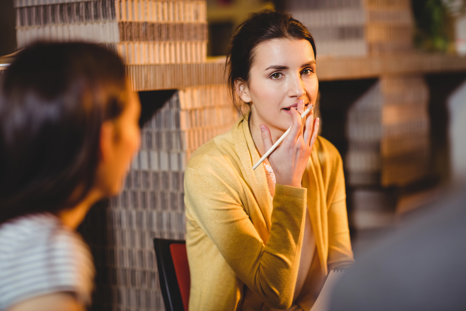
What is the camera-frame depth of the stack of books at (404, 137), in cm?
305.2
